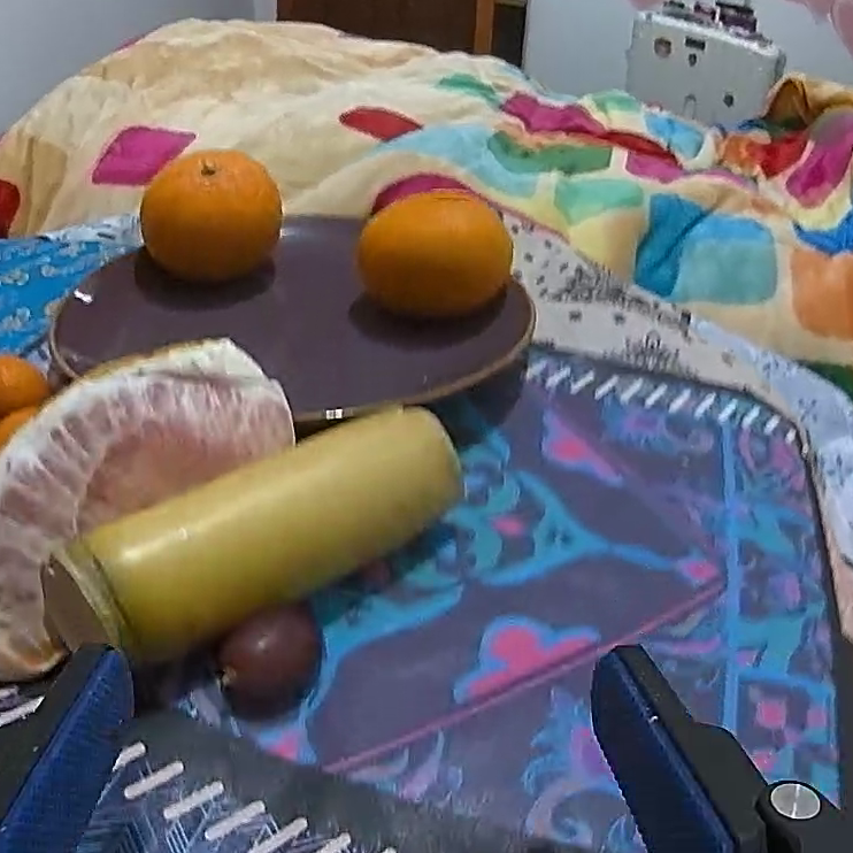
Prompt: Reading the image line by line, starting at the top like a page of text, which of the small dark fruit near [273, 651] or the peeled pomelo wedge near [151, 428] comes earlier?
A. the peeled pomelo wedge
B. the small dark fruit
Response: A

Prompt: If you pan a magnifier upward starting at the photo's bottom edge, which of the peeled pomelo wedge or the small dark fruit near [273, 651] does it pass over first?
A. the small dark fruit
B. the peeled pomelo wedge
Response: A

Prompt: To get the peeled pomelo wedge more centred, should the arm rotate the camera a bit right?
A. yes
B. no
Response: B

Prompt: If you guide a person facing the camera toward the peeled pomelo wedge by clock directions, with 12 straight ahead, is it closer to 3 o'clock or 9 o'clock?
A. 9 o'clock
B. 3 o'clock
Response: B

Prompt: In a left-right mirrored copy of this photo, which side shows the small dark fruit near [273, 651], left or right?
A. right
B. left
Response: A

